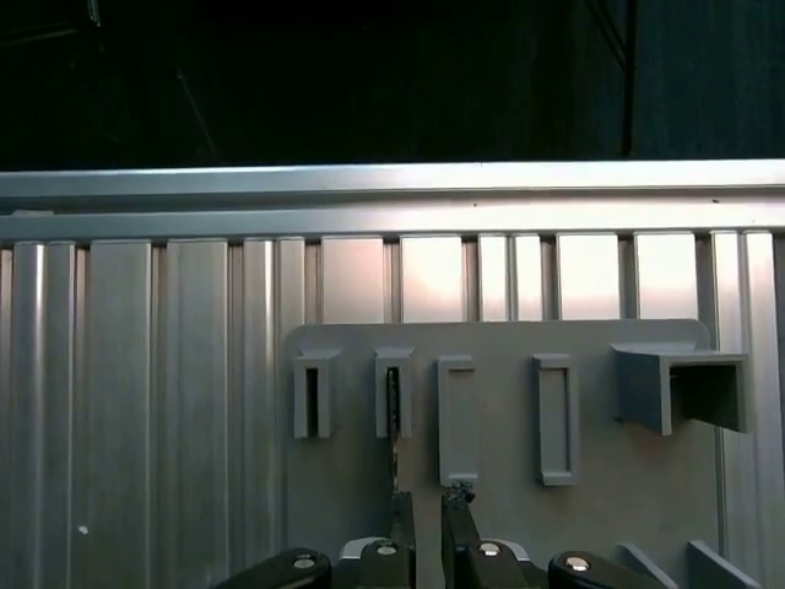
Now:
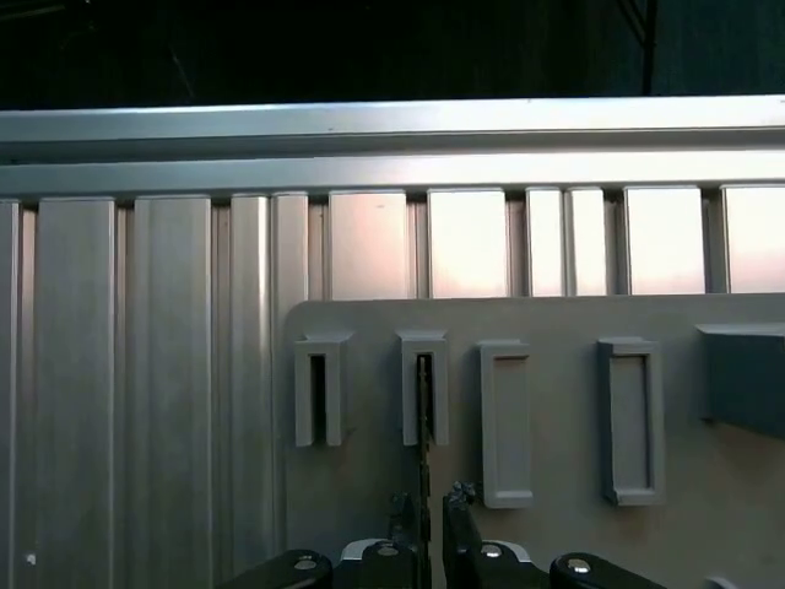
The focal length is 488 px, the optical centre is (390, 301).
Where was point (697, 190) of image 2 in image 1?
[614, 236]
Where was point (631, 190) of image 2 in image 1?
[562, 236]
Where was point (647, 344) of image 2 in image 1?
[567, 359]
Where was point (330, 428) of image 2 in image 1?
[321, 425]
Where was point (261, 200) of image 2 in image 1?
[268, 243]
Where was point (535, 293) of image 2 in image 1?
[484, 318]
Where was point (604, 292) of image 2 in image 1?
[539, 317]
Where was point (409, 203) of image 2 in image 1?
[385, 244]
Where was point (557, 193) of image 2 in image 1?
[503, 238]
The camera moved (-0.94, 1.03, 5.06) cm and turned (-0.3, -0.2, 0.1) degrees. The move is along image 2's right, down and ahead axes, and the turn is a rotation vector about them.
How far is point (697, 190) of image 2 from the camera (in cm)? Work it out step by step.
Same point in image 1: (614, 236)
Lens distortion: small
Corrected for the turn = (614, 236) rotated by (0.3, 0.2, -0.1) degrees = (616, 233)
Disparity in x = 616 - 697 = -81 px
Pixels from centre = 616 - 390 = 226 px
Depth = (focal length · move right - pixels from centre · move ahead) / disparity = (488 · (-0.94) - 226 · 5.06) / (-81) = (-458.72 - 1143.56) / (-81) = -1602.28 / (-81) = 19.8 cm
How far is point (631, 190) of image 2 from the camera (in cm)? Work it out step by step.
Same point in image 1: (562, 236)
Lens distortion: small
Corrected for the turn = (562, 236) rotated by (0.3, 0.2, -0.1) degrees = (564, 233)
Disparity in x = 564 - 631 = -67 px
Pixels from centre = 564 - 390 = 174 px
Depth = (focal length · move right - pixels from centre · move ahead) / disparity = (488 · (-0.94) - 174 · 5.06) / (-67) = (-458.72 - 880.44) / (-67) = -1339.16 / (-67) = 20.0 cm
